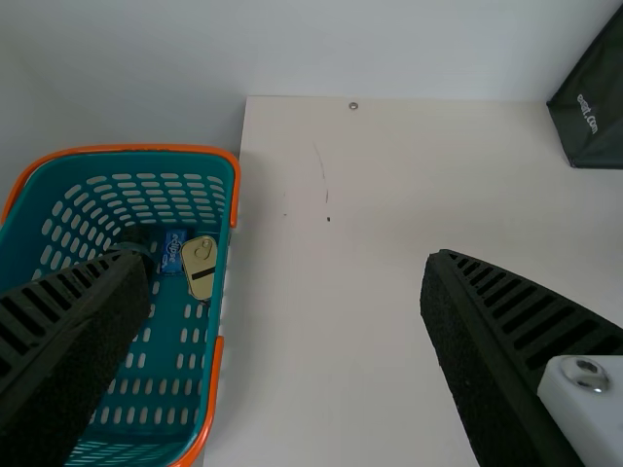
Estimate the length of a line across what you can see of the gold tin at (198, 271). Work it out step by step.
Real span ≈ 10.1 cm
Edges: (198, 236), (198, 300)
Apparent span = 300 - 236 = 64 px
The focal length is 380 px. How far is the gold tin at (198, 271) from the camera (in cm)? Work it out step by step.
Distance = focal length * real span / apparent span = 380 * 10.1 / 64 = 60.0 cm
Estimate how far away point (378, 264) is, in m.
0.479
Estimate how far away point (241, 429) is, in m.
0.393
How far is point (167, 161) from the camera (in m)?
0.504
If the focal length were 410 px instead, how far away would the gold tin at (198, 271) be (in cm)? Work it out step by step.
Distance = focal length * real span / apparent span = 410 * 10.1 / 64 = 64.7 cm
